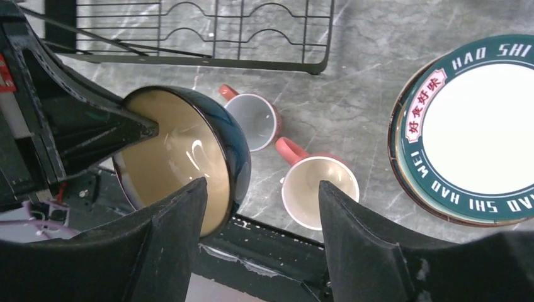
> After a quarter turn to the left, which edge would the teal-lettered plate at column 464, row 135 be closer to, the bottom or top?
top
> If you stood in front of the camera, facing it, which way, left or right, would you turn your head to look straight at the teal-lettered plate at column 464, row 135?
left
